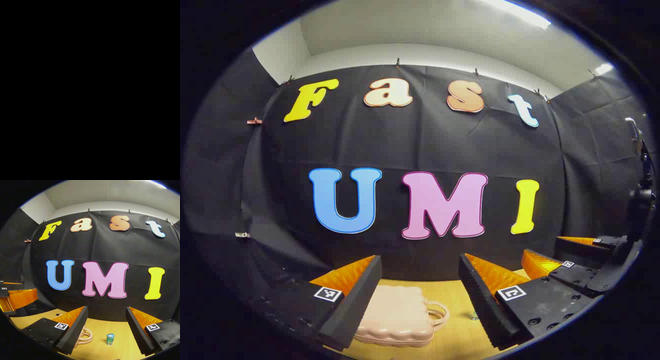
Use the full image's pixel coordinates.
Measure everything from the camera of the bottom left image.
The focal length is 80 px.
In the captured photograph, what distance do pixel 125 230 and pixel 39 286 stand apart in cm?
109.5

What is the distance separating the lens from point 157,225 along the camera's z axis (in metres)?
0.542

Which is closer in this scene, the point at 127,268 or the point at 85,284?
the point at 127,268

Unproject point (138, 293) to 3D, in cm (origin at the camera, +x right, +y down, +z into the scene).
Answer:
(37.2, 21.5, 51.2)

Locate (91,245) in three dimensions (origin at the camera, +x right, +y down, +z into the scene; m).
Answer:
(0.007, -0.241, 0.672)

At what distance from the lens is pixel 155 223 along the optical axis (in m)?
0.556

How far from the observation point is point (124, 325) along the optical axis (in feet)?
1.693

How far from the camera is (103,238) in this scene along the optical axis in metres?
0.659

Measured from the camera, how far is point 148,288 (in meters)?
0.491

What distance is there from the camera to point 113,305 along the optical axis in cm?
57.1

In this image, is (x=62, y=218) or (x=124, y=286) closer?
(x=124, y=286)

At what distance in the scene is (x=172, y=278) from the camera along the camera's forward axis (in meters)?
0.424

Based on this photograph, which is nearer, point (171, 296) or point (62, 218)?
point (171, 296)

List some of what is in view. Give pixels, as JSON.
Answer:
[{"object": "small jar", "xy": [110, 339]}]

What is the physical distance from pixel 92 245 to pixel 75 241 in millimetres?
189

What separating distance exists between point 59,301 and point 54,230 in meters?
0.919

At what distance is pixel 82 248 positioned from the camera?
2.256 feet

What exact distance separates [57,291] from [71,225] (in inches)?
32.30
